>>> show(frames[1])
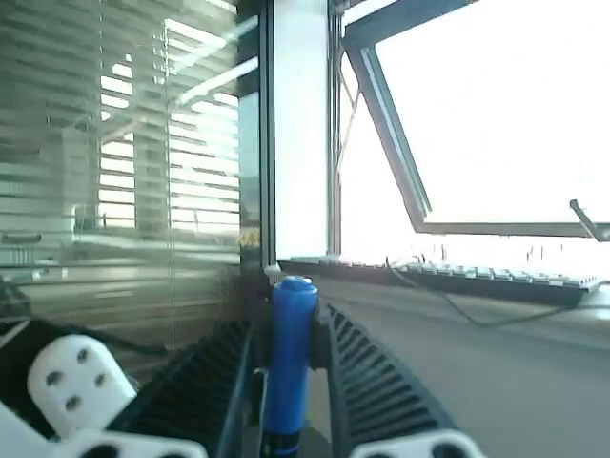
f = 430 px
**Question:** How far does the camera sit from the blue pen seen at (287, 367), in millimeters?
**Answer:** 126 mm.

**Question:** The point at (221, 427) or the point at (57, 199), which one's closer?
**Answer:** The point at (221, 427).

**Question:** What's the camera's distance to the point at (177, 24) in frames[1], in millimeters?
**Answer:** 759 mm.

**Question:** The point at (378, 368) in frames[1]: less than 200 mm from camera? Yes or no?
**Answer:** Yes.

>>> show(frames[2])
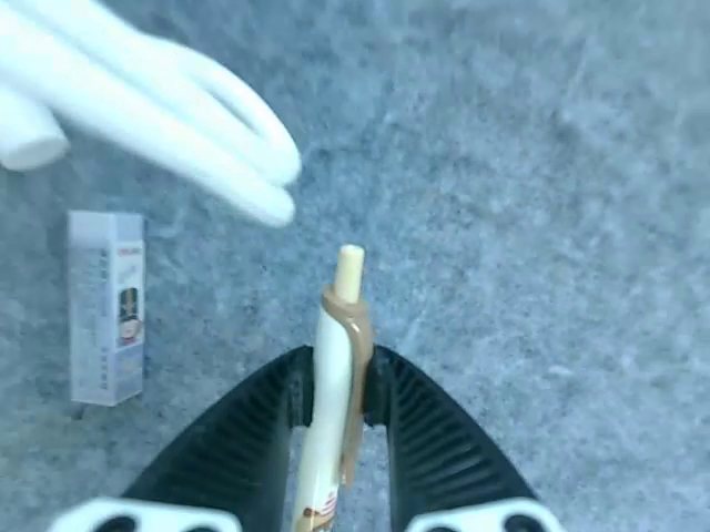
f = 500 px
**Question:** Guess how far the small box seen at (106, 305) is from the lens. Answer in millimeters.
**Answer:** 153 mm.

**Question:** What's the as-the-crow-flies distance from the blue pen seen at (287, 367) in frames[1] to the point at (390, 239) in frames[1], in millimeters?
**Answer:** 967 mm.

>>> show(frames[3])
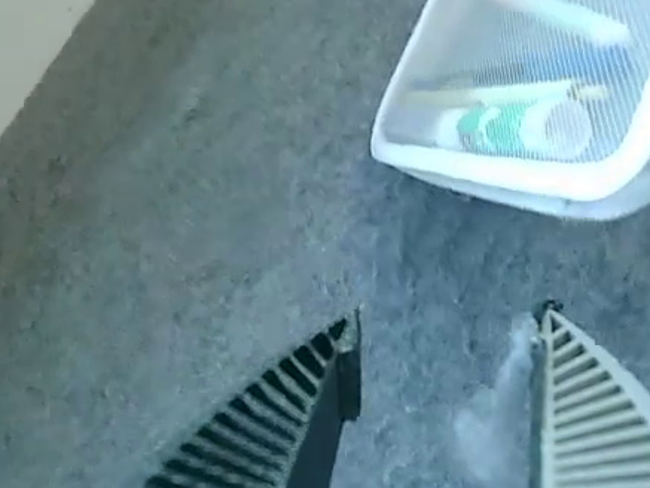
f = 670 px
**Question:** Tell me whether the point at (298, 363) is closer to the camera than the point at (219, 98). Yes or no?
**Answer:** Yes.

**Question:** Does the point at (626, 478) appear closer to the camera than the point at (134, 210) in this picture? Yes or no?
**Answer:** Yes.

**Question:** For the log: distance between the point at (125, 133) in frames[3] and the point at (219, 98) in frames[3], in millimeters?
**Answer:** 70 mm.

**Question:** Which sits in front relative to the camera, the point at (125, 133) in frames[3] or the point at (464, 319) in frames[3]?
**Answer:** The point at (464, 319) in frames[3].

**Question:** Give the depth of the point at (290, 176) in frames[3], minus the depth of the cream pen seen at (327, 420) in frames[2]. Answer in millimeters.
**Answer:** 261 mm.

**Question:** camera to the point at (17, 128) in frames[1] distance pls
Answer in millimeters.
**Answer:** 598 mm.

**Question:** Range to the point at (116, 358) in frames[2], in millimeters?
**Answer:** 156 mm.

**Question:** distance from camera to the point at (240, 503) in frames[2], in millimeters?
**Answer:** 79 mm.

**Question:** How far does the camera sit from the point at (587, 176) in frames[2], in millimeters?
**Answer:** 154 mm.

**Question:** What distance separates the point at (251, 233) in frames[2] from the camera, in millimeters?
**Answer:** 161 mm.

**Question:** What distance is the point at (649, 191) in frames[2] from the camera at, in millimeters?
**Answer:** 153 mm.

